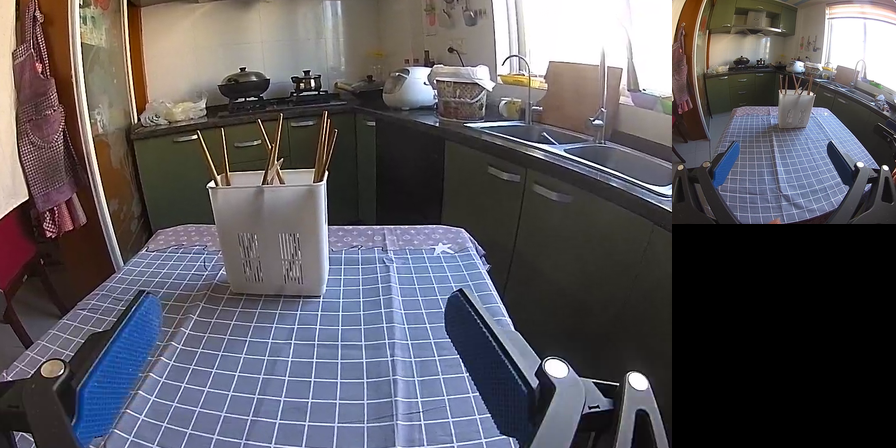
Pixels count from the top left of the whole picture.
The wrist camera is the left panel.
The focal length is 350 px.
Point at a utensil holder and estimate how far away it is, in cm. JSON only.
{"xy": [271, 234], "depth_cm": 42.1}
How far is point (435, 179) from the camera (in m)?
1.247
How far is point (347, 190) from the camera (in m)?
2.128
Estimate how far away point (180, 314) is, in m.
0.425
